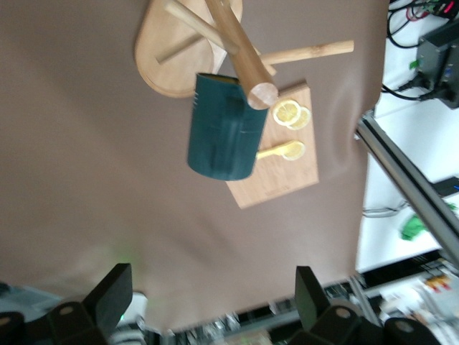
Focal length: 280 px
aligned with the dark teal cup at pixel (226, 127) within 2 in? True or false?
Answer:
false
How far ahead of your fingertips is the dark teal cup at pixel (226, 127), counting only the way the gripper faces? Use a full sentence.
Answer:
Projected onto the approach axis, the distance from the fingertips to the dark teal cup at pixel (226, 127) comes to 9.5 cm.
